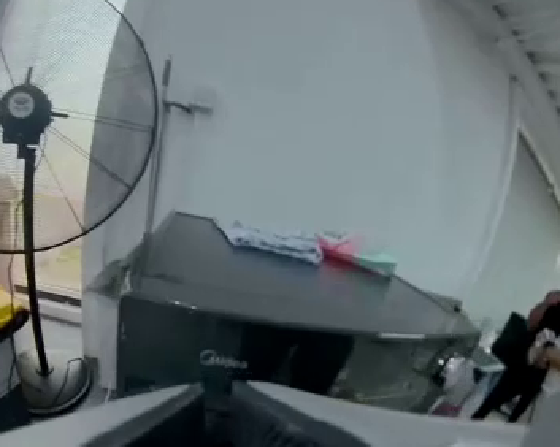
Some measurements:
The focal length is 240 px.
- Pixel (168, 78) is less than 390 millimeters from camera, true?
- No
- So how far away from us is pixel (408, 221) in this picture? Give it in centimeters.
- About 125.8 centimeters.
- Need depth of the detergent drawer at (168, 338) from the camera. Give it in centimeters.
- I'd say 18.4 centimeters.
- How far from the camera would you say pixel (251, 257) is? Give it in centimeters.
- Roughly 39.1 centimeters from the viewpoint.
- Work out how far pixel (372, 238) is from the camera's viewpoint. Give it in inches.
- Looks like 47.1 inches.
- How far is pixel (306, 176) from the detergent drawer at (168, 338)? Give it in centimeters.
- Somewhere around 90.8 centimeters.
